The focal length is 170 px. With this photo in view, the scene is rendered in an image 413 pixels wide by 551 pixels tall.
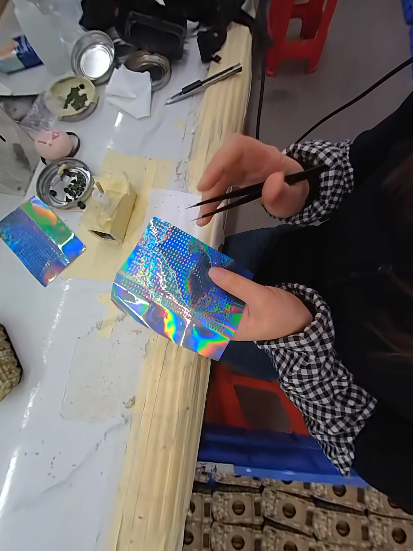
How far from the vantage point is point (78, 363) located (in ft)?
0.702

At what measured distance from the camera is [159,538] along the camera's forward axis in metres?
0.175

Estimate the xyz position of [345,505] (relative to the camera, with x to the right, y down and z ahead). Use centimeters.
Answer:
(26.5, 43.8, 33.4)

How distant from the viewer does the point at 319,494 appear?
341 mm

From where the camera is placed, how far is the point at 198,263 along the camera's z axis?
17.7 cm

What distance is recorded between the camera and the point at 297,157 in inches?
8.29

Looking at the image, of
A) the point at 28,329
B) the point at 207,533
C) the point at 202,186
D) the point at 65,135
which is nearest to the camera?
the point at 202,186

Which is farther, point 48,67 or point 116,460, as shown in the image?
point 48,67

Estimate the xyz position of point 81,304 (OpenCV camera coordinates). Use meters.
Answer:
(-0.162, 0.037, 0.227)

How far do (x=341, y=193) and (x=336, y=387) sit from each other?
0.248m

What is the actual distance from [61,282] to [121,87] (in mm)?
320

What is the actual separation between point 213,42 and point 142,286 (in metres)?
0.395

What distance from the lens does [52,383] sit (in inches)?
8.29

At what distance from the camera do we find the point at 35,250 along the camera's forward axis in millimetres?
242

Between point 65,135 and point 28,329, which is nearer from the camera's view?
point 28,329

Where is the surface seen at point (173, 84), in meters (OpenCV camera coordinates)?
(-0.055, -0.314, 0.288)

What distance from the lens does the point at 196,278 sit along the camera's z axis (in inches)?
6.87

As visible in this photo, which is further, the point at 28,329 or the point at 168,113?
the point at 168,113

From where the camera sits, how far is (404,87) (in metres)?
1.245

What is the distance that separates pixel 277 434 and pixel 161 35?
2.707ft

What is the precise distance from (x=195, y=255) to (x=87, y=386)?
20.3 centimetres

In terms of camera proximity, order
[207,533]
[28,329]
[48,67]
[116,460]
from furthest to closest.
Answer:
[207,533], [48,67], [28,329], [116,460]

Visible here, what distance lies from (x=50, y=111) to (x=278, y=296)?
17.25 inches
